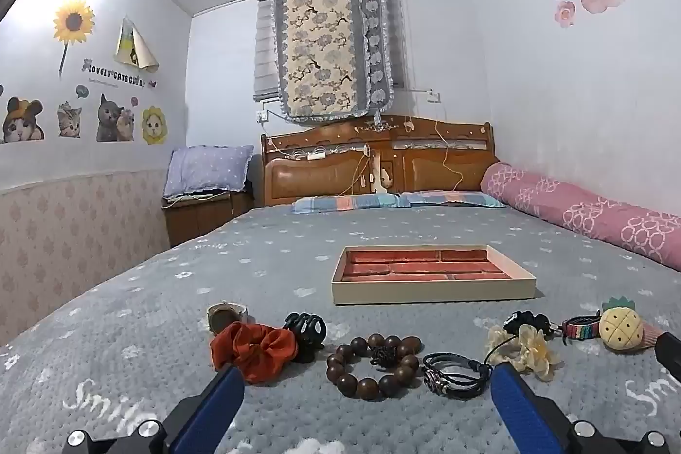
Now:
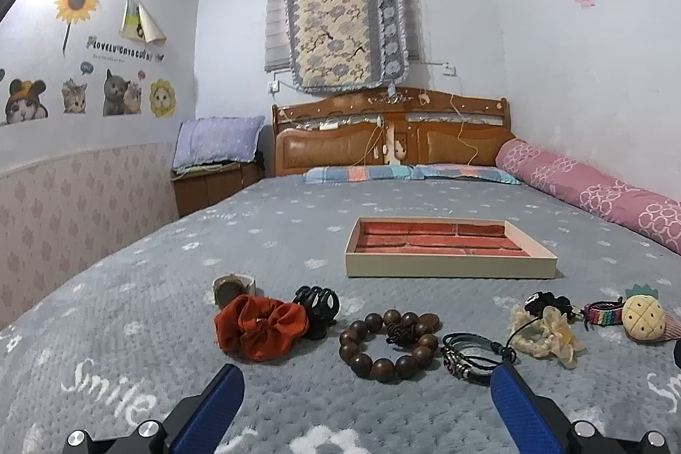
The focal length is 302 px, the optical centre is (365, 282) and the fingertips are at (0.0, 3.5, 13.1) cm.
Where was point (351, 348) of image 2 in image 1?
[338, 369]
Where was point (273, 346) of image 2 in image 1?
[265, 368]
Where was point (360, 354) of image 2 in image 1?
[346, 374]
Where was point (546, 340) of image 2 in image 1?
[522, 356]
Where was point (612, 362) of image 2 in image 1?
[589, 372]
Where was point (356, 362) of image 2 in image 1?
[342, 382]
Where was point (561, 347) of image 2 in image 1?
[536, 361]
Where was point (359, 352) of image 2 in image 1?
[346, 373]
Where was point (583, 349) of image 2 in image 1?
[560, 362]
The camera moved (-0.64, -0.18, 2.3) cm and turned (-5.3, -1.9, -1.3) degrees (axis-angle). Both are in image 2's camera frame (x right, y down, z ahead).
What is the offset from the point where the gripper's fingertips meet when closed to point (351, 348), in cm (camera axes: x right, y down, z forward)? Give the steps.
In image 1: (338, 369)
Lens distortion: small
Corrected for the turn = (338, 369) rotated by (5.3, 1.9, 1.3) degrees = (347, 339)
Disparity in y = 339 − 348 = -9 px, too small to triangulate
Estimated depth ≈ 26.3 cm
Right of the camera = (x − centre x) × depth / focal length = (351 − 365) × 26.3 / 302 = -1.2 cm
Down from the camera = (y − centre y) × depth / focal length = (348 − 282) × 26.3 / 302 = 5.7 cm
Offset = (right, down, depth) − fingertips = (-1.2, 5.7, 26.3) − (0.0, 3.5, 13.1) = (-1.2, 2.2, 13.2) cm
Would the fingertips close on that exact spot? no
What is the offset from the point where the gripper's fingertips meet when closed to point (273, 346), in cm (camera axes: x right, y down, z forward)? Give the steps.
In image 1: (265, 368)
Lens distortion: too large to triangulate
Estimated depth ≈ 26.7 cm
Right of the camera ≈ -8.6 cm
Down from the camera ≈ 5.9 cm
Offset = (right, down, depth) − fingertips = (-8.6, 5.9, 26.7) − (0.0, 3.5, 13.1) = (-8.6, 2.4, 13.6) cm
Would the fingertips close on that exact spot? no
